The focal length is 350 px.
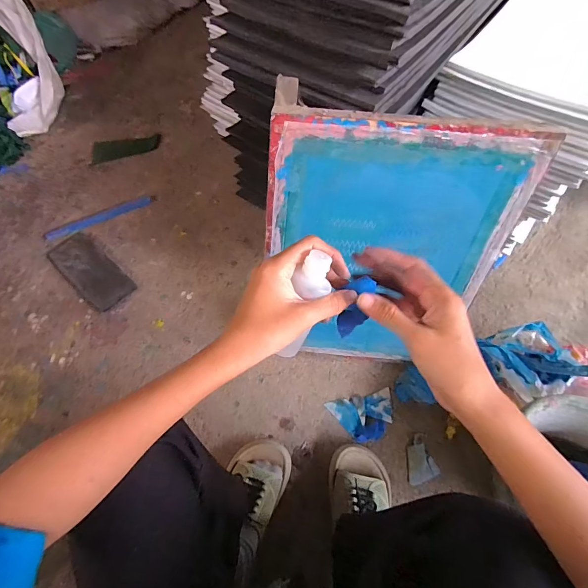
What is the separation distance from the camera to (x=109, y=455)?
0.777 feet

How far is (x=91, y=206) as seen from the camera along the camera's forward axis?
926 millimetres

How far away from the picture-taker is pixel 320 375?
0.73 m

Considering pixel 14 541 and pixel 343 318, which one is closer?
pixel 14 541

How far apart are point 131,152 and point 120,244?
0.37m

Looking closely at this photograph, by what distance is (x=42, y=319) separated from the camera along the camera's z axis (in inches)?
29.93

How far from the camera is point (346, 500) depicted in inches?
23.05

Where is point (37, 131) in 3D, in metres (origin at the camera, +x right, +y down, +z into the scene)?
(-0.811, -0.515, 1.035)

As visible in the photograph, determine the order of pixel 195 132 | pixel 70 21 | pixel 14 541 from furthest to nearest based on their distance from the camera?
pixel 70 21 → pixel 195 132 → pixel 14 541

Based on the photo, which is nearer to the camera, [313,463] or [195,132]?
[313,463]

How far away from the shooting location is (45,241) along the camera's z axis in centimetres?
85.1

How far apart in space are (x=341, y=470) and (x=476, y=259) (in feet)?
1.39

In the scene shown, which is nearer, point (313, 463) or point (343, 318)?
point (343, 318)

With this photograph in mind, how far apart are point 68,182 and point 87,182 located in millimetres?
51

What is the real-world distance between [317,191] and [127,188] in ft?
2.30

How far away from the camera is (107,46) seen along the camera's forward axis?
133.0 cm

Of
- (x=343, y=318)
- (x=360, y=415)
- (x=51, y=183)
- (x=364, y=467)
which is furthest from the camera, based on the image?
(x=51, y=183)

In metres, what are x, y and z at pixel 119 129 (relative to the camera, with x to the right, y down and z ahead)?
(-0.560, -0.528, 1.068)

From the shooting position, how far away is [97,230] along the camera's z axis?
34.76 inches

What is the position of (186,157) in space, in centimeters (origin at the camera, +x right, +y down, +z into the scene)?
(-33.2, -41.8, 104.1)

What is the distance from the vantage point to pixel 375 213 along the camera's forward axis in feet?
1.74

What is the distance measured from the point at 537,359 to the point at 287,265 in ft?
2.02

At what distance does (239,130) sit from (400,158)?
42.0cm
